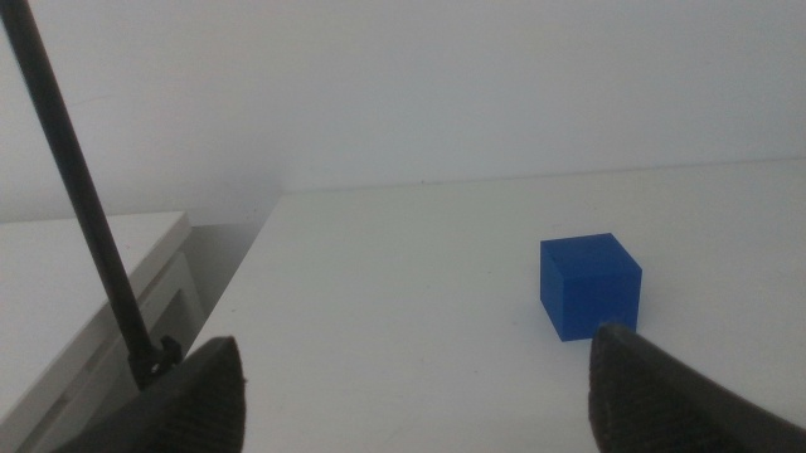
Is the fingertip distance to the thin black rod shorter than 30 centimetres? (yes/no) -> no
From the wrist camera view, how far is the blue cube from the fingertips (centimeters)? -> about 27.0 centimetres
